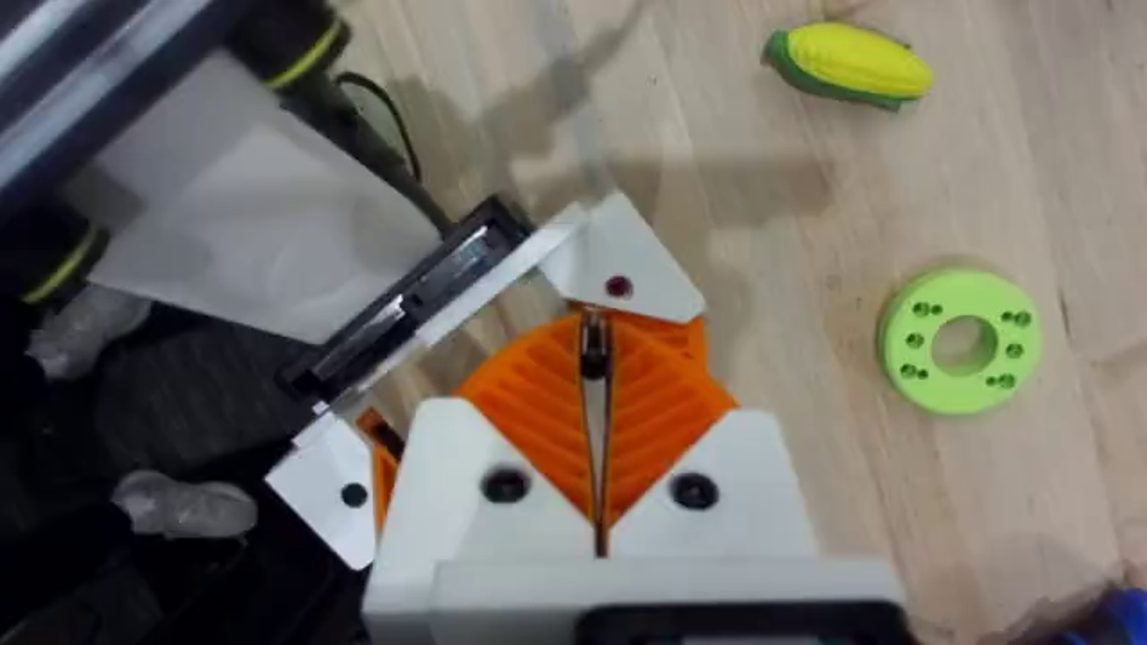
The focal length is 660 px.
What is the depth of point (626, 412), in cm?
16.7
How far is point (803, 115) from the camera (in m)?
0.39
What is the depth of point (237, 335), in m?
1.40
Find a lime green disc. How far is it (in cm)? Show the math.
Pixel: (961, 384)
Opposite edges: (880, 341), (1040, 341)
Size in the image = 1040 - 880 = 160 px
Physical size ~ 9.0 cm
Distance = focal length * physical size / size in the image = 660 * 9.0 / 160 = 37.1 cm
